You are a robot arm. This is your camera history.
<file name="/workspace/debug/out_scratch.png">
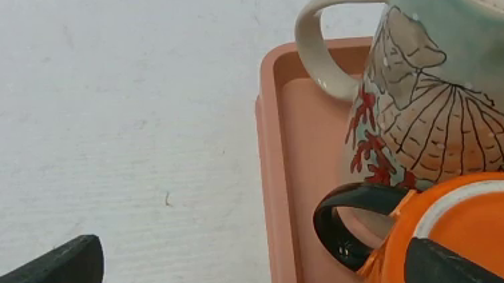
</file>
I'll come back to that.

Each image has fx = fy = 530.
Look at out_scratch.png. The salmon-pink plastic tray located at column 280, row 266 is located 0.093 metres from the end effector's fingertips.
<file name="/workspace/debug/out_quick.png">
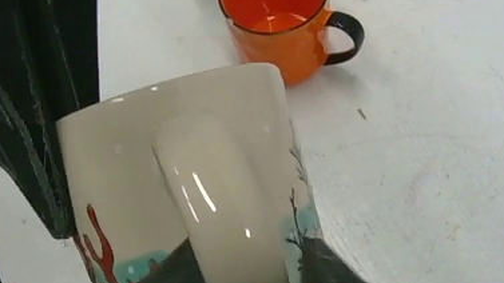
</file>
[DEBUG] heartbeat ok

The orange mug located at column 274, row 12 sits 0.390 metres from the gripper's fingertips.
